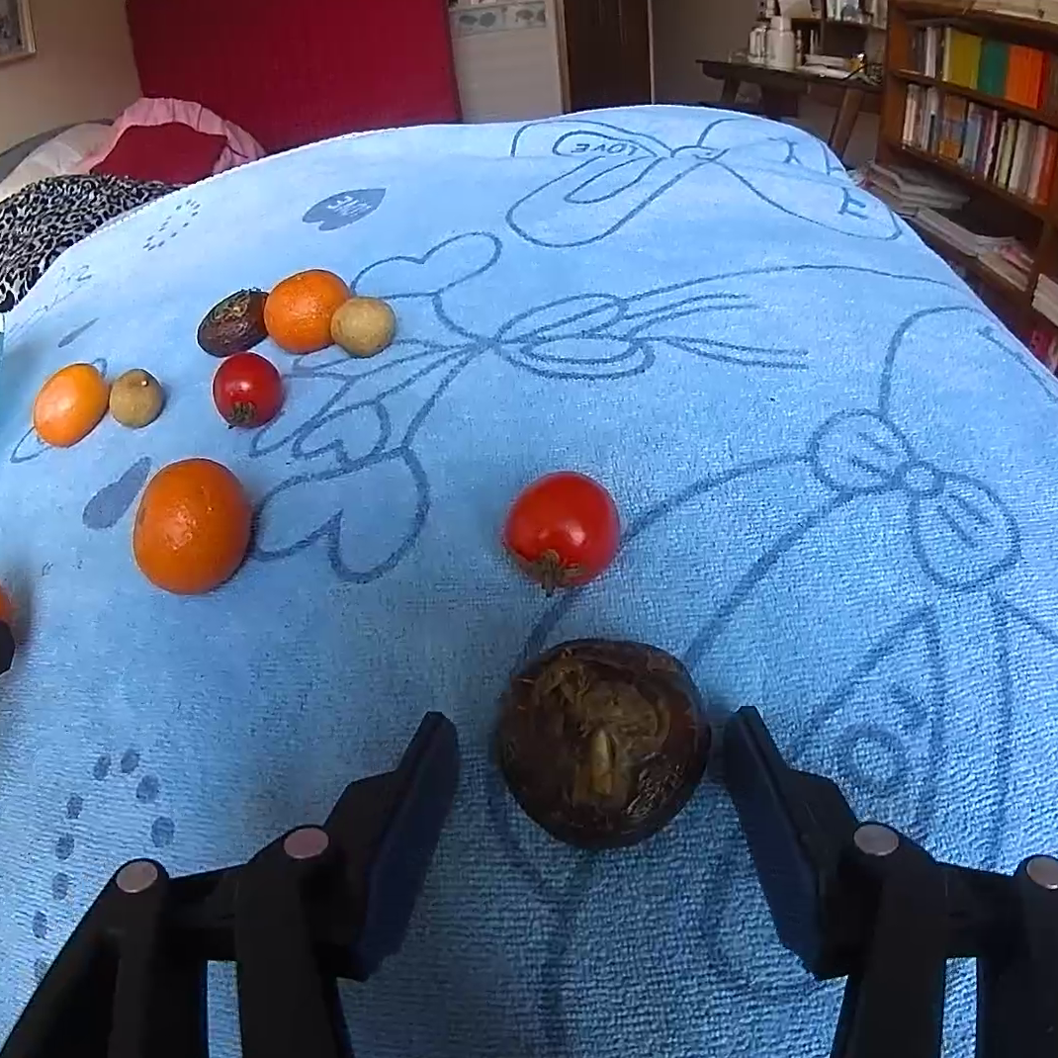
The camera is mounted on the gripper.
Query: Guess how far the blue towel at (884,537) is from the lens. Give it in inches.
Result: 5.9 in
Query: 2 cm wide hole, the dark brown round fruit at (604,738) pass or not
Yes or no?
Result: no
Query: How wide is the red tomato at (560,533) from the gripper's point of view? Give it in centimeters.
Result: 2.6 cm
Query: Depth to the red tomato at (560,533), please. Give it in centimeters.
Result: 13.5 cm
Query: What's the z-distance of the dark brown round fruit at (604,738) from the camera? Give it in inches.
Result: 3.9 in
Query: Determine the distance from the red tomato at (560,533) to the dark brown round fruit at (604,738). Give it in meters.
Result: 0.052 m
